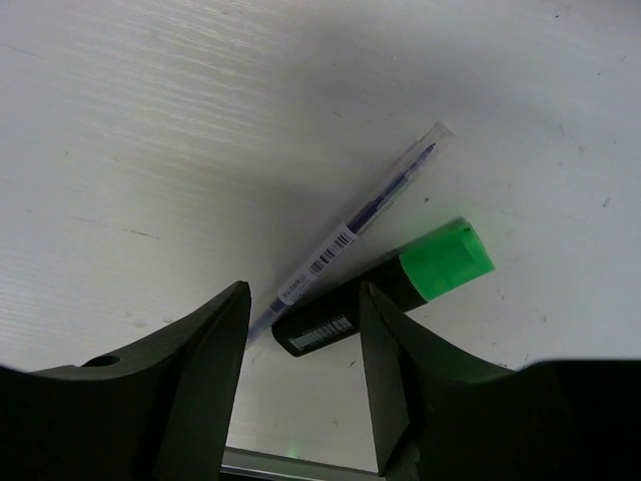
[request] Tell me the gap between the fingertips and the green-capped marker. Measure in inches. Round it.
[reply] 2
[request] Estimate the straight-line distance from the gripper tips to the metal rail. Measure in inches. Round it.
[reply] 7
